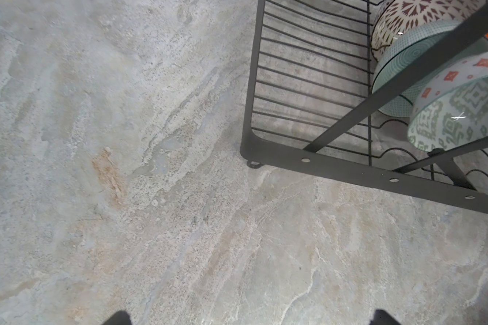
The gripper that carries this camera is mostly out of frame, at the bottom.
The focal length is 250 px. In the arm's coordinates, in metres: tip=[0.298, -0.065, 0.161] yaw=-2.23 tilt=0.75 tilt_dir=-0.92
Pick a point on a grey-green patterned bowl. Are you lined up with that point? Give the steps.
Grey-green patterned bowl: pixel (423, 36)
Spot straight below the gripper: (211, 280)
Offset right in the image ≈ 0.189 m
Offset up in the image ≈ 0.215 m
Image right, in the arm's axes = (cos(yaw), sin(yaw)) = (cos(-2.23), sin(-2.23)) = (-0.612, -0.790)
Image up, in the arm's axes = (-sin(yaw), cos(yaw)) = (0.790, -0.612)
Move = offset right × image right + offset up × image up = 0.189 × (-0.612, -0.790) + 0.215 × (0.790, -0.612) = (0.054, -0.281) m
Goal = tip + move = (0.298, -0.065) + (0.054, -0.281) = (0.352, -0.346) m
Distance to move = √(0.054² + (-0.281)²) = 0.286 m
Lined up (within 0.02 m)? 0.286 ≥ 0.02, so no
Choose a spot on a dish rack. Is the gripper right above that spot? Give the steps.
Dish rack: pixel (355, 151)
Spot straight below the gripper: (211, 280)
Offset right in the image ≈ 0.168 m
Offset up in the image ≈ 0.134 m
Image right, in the arm's axes = (cos(yaw), sin(yaw)) = (cos(-2.23), sin(-2.23)) = (-0.612, -0.790)
Image up, in the arm's axes = (-sin(yaw), cos(yaw)) = (0.790, -0.612)
Move = offset right × image right + offset up × image up = 0.168 × (-0.612, -0.790) + 0.134 × (0.790, -0.612) = (0.003, -0.215) m
Goal = tip + move = (0.298, -0.065) + (0.003, -0.215) = (0.301, -0.280) m
Distance to move = √(0.003² + (-0.215)²) = 0.215 m
Lined up (within 0.02 m)? 0.215 ≥ 0.02, so no
